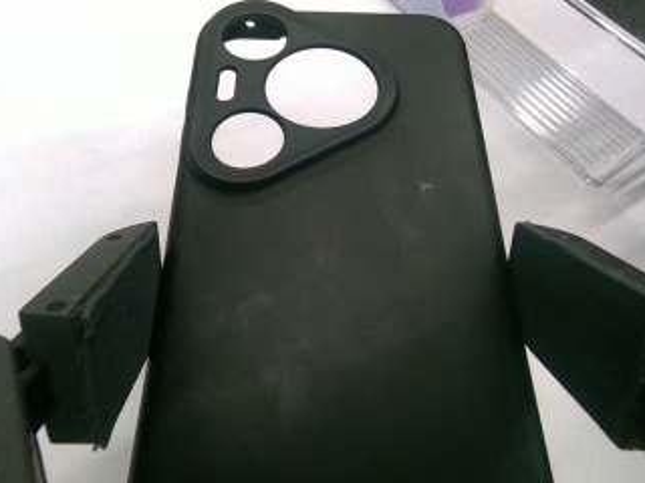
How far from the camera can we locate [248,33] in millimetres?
138

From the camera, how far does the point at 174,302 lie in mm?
92

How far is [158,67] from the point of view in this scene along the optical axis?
0.24 metres

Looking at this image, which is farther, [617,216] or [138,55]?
[617,216]

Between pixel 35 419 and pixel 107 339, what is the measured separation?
0.01 meters

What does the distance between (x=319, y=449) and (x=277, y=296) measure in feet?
0.10

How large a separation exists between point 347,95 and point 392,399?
0.23m

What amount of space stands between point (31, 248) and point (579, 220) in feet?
0.95

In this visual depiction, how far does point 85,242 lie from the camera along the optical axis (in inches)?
6.94

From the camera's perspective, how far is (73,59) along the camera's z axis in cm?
23.0

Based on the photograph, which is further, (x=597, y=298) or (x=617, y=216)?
(x=617, y=216)

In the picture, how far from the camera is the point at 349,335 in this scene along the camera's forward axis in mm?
91

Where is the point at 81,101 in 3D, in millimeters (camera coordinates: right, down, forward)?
(-125, -73, 216)

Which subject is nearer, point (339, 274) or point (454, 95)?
point (339, 274)

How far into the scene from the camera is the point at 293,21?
0.416ft

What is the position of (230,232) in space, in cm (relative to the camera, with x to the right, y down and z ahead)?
(-2.1, -0.2, 9.8)

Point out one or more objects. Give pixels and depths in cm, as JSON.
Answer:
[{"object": "black phone case", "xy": [335, 302], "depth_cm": 9.3}]

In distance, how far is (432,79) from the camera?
0.393 ft
